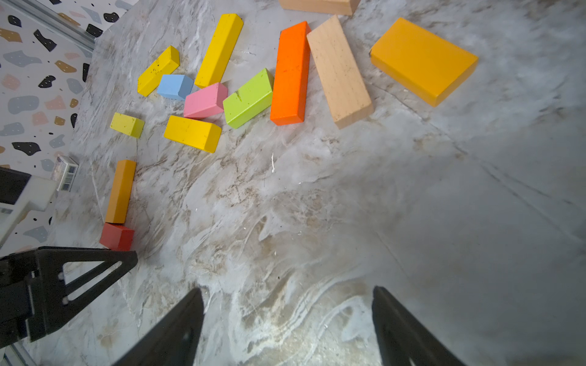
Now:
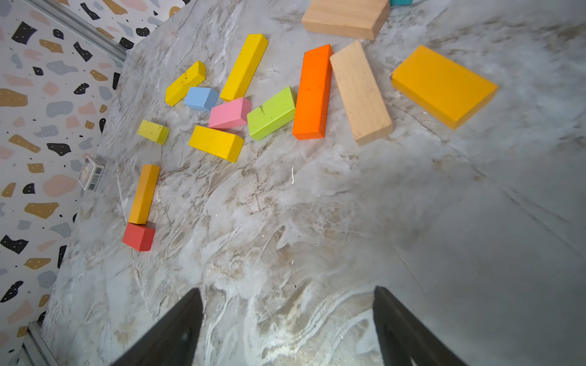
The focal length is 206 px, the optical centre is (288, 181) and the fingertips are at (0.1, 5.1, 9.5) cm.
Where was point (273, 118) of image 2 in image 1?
[250, 103]
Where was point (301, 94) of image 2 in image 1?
[278, 77]
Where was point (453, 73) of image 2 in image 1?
[433, 46]
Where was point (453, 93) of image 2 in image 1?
[433, 67]
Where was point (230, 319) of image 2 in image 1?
[214, 315]
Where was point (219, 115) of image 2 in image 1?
[194, 103]
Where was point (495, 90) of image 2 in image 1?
[476, 63]
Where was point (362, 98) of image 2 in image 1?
[341, 77]
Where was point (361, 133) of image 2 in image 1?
[340, 114]
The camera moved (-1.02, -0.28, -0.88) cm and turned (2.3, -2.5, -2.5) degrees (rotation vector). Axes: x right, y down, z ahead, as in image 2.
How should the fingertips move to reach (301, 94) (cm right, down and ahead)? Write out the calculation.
Same point in image 1: (278, 77)
Lens distortion: small
With the camera's turn undone = (278, 77) rotated by (-2.3, 2.5, 2.5) degrees = (291, 87)
Disparity in x = 291 - 301 = -10 px
Pixels from centre = 291 - 288 = 3 px
Depth = (focal length * move right - pixels from centre * move ahead) / disparity = (206 * (-1.02) - 3 * (-0.88)) / (-10) = (-210.12 - (-2.64)) / (-10) = -207.48 / (-10) = 20.7 cm
Right of the camera ≈ 1.3 cm
Down from the camera ≈ -8.2 cm
From the fingertips = (right, down, depth) - fingertips = (1.3, -8.2, 20.7) - (0.1, 5.1, 9.5) = (1.2, -13.3, 11.2) cm
Would closing now pinch that exact spot? no
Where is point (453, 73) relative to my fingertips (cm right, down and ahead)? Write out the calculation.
Same point in image 1: (433, 46)
Lens distortion: small, but non-square pixels can throw off triangulation
Depth by eye ≈ 14.0 cm
Right of the camera ≈ 11.3 cm
Down from the camera ≈ -6.9 cm
From the fingertips = (right, down, depth) - fingertips = (11.3, -6.9, 14.0) - (0.1, 5.1, 9.5) = (11.2, -12.0, 4.5) cm
Would closing now pinch that exact spot? no
